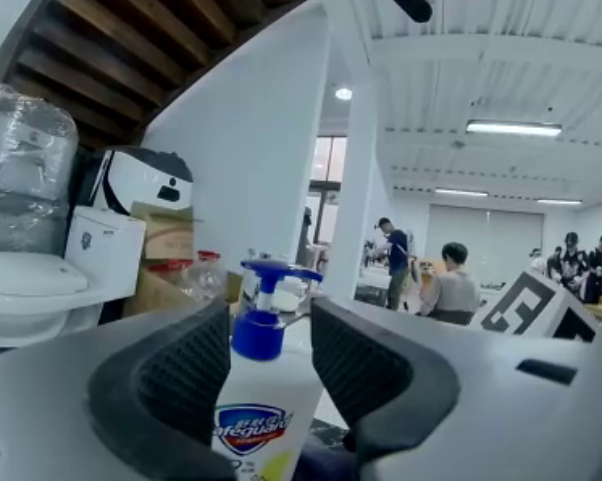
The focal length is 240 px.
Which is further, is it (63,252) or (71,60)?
(71,60)

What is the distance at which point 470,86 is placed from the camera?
204.1 cm

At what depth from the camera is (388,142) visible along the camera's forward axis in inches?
144.15

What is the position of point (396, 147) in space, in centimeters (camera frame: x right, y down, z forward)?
(171.0, -156.2, 394.2)

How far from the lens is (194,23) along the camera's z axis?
1168mm

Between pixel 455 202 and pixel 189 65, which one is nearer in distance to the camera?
pixel 189 65

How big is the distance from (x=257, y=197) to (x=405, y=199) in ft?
15.122

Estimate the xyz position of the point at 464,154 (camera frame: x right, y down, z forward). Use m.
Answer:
(2.887, -1.359, 3.691)

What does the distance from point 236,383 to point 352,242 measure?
179.2 centimetres

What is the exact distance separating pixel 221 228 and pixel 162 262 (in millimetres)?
469

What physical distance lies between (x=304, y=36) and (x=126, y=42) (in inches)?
50.57

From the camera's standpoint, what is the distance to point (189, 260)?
1.141 meters

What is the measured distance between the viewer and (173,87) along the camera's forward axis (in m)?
1.586

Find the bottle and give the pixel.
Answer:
(265,417)

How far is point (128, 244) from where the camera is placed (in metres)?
0.850

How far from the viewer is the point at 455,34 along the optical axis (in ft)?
4.623

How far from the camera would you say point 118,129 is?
1.734 meters

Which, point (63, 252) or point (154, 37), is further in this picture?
point (154, 37)
